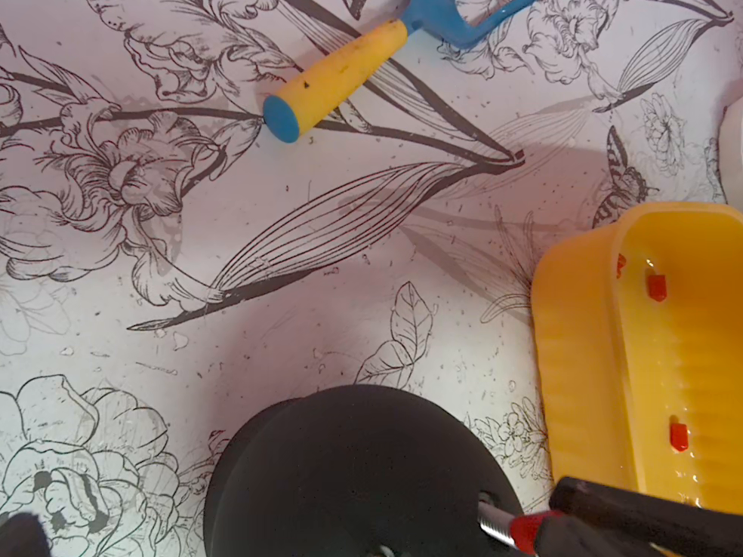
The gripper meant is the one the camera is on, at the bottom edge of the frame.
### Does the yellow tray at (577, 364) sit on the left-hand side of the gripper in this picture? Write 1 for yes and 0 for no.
0

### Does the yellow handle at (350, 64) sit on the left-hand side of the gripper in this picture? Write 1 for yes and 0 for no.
0

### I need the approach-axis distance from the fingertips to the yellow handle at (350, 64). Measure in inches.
8.7 inches

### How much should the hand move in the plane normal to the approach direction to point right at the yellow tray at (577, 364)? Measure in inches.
6.3 inches right; 3.7 inches down

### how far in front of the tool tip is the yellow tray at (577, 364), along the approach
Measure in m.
0.171 meters

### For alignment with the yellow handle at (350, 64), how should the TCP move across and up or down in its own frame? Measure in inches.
1.1 inches right; 2.1 inches up

